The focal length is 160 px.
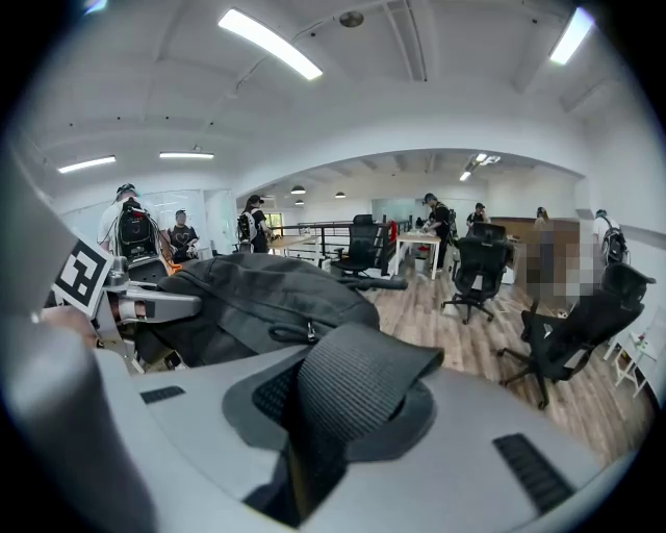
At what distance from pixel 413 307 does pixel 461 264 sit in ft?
2.62

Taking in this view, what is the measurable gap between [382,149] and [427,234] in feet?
6.33

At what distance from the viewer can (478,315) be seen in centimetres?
151.1

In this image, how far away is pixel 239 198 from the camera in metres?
4.59

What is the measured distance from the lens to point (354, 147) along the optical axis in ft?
7.48

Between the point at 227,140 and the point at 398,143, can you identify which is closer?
the point at 398,143

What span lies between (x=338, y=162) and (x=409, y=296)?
2580 mm

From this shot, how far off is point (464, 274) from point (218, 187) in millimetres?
5881

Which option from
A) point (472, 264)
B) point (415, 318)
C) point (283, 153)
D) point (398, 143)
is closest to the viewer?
point (472, 264)

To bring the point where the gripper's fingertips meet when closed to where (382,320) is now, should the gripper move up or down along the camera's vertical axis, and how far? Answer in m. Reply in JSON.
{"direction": "down", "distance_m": 0.547}

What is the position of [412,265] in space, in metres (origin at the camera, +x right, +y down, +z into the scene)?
(1.776, -0.028, 3.432)

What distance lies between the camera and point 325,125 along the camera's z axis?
237.0cm

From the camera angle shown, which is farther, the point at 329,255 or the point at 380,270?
the point at 329,255

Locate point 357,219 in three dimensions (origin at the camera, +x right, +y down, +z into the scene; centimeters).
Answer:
(34.8, -78.0, 247.3)

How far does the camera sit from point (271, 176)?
10.914 feet

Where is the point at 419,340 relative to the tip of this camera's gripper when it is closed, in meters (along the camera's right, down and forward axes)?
(0.817, 0.660, 1.226)

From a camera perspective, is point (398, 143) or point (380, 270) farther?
point (380, 270)

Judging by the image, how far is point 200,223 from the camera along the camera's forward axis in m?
3.66

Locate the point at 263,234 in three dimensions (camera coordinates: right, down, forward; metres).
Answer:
(-1.151, -0.517, 2.347)

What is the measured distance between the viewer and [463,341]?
1203mm

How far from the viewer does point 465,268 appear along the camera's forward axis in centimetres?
132.9

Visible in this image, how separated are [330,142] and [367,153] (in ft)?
2.62

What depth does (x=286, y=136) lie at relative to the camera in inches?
110.78

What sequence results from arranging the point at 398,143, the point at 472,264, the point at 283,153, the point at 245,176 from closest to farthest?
the point at 472,264 → the point at 398,143 → the point at 283,153 → the point at 245,176

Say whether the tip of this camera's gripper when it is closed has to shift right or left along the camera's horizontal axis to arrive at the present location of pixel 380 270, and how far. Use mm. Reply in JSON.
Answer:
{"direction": "right", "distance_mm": 833}

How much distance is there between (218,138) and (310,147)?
272.0 cm

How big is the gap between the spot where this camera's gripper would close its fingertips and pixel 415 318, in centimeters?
190.2
